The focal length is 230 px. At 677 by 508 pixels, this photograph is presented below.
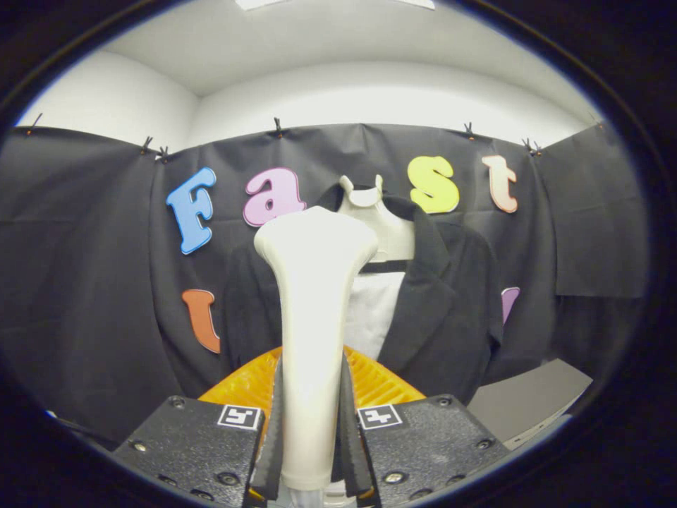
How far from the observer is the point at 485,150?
0.73 meters

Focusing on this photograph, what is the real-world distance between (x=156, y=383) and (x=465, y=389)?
1006 mm

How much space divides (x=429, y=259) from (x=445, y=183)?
62.6 cm

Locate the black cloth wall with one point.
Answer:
(68, 282)

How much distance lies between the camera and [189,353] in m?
0.66

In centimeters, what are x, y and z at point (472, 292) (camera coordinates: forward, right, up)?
(28.1, 19.4, -6.1)

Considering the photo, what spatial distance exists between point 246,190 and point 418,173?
0.63 m

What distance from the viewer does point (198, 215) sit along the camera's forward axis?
71.7 cm

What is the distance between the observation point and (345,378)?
0.10m

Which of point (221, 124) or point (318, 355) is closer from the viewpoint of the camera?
point (318, 355)

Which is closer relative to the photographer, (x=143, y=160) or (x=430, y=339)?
(x=430, y=339)

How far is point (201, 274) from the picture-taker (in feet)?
2.31

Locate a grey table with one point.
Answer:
(527, 401)

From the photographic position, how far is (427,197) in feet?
2.43

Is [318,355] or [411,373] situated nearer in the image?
[318,355]

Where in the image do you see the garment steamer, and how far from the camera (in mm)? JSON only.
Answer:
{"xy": [314, 317], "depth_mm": 116}

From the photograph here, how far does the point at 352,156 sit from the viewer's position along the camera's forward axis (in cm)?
76.4

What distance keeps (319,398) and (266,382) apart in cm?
2.8

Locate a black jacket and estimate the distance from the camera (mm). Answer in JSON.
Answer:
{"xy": [450, 303], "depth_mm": 262}

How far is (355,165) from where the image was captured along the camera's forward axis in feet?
2.51

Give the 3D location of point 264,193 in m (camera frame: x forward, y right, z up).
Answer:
(0.741, -0.256, 0.244)
